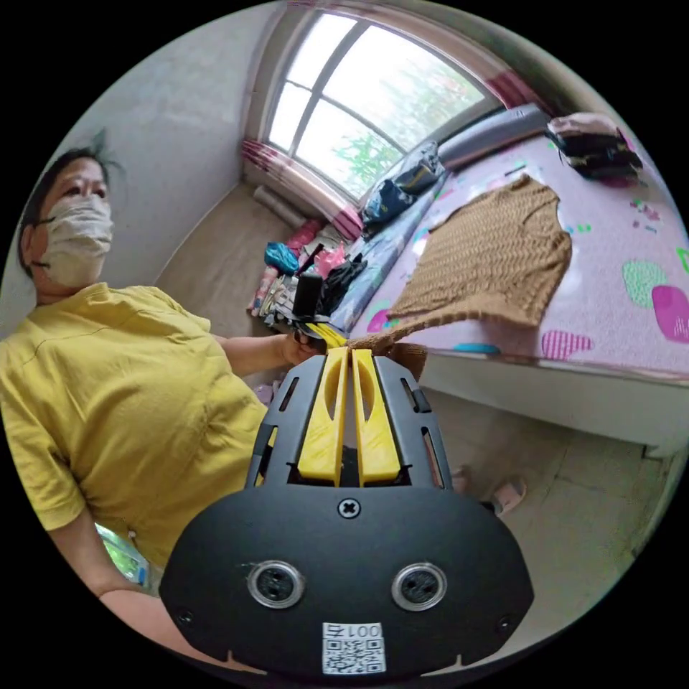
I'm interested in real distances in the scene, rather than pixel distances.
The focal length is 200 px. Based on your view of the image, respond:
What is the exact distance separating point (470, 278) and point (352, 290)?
2.126ft

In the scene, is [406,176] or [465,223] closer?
[465,223]

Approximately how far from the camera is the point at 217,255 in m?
2.045

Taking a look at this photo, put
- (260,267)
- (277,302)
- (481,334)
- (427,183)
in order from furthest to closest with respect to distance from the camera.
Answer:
(260,267) → (277,302) → (427,183) → (481,334)

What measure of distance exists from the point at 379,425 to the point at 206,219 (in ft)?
10.284

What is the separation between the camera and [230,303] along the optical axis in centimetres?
214.3

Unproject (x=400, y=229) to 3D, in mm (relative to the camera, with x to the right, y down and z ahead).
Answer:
(311, -695, 998)

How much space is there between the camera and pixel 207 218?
6.339ft

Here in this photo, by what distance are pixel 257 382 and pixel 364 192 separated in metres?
2.702

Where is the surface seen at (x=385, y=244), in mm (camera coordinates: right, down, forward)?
(229, -607, 1033)

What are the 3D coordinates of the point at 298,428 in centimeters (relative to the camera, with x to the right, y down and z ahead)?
(-1.7, 2.8, 7.2)

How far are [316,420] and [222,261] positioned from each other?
2.746 metres

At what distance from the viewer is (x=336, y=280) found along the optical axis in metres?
1.089

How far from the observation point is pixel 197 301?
1964 mm

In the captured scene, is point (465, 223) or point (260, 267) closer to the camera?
point (465, 223)

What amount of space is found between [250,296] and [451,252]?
2285mm

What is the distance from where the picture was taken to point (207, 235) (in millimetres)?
1962

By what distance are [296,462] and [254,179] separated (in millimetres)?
3245

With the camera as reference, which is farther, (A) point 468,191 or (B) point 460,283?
(A) point 468,191

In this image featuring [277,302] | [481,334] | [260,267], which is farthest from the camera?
[260,267]

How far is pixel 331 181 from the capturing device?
1.891 meters

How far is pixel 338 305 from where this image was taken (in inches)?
41.07

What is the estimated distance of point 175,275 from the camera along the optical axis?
71.92 inches
